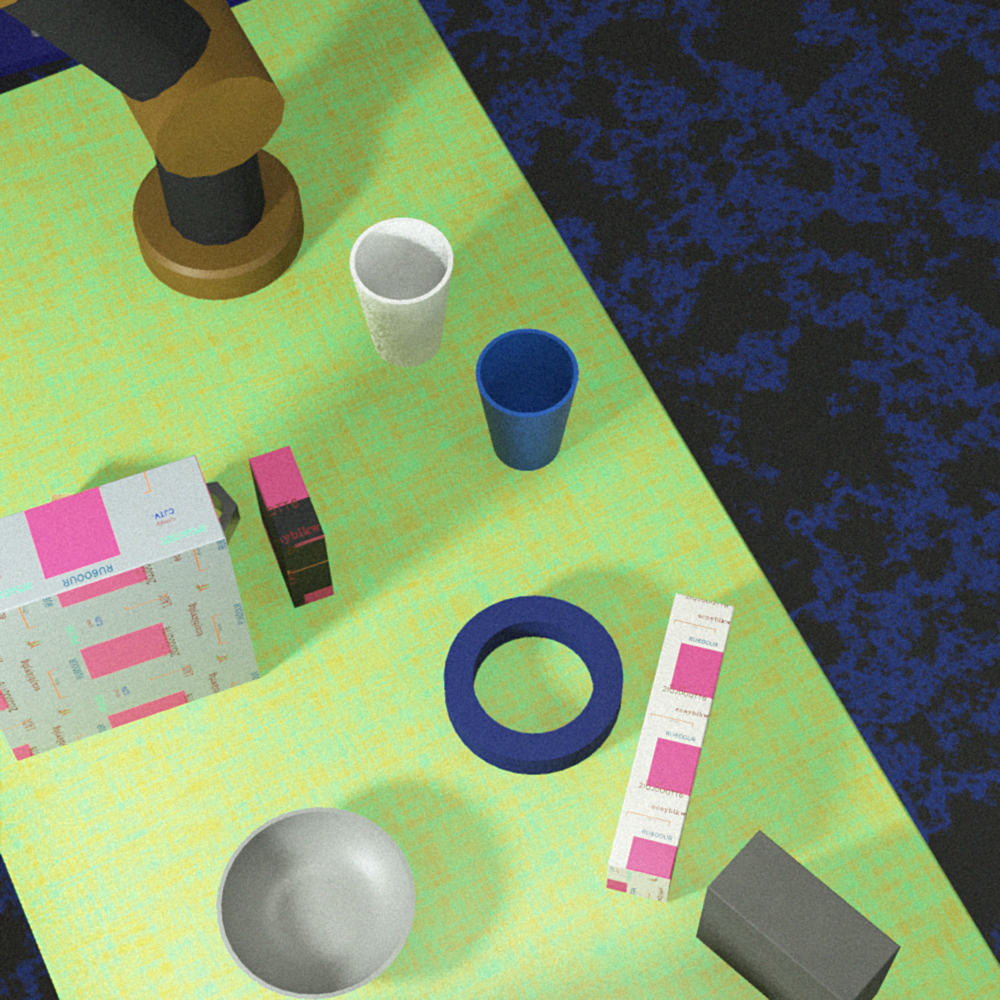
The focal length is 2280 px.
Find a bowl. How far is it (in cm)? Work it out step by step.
Location: (315, 903)
Edges: (245, 973), (385, 833)
Size in pixels = √((385 − 245)² + (973 − 833)²) = 198 px
Real size ≈ 11.7 cm
Depth = focal length × real size / size in pixels = 2280 × 11.7 / 198 = 134.7 cm
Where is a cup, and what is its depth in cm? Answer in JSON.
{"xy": [527, 387], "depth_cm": 151.5}
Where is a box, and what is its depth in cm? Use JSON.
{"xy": [791, 930], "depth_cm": 127.5}
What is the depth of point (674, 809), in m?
1.36
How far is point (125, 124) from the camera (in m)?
1.66
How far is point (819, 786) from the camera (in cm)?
141.5
